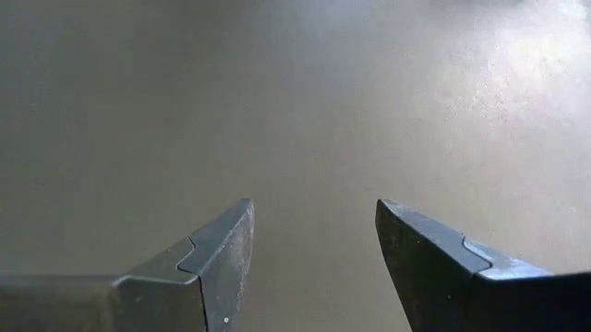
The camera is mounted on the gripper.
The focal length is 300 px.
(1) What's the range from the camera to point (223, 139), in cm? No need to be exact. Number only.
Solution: 20
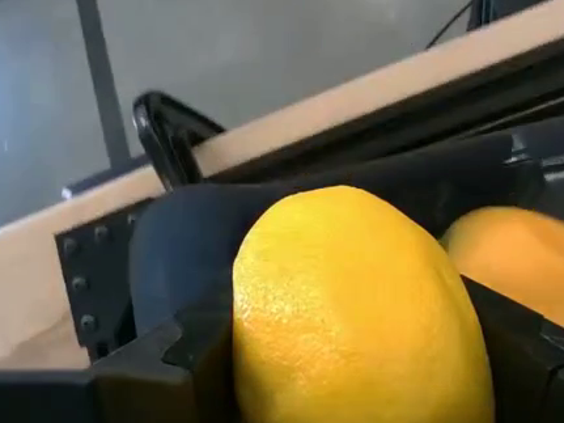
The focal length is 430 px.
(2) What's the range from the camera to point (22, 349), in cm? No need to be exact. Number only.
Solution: 26
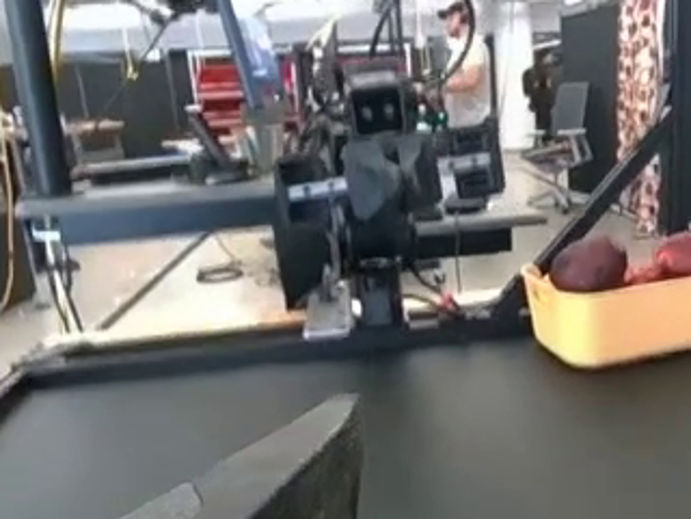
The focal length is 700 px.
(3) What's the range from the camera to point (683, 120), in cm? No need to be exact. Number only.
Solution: 74
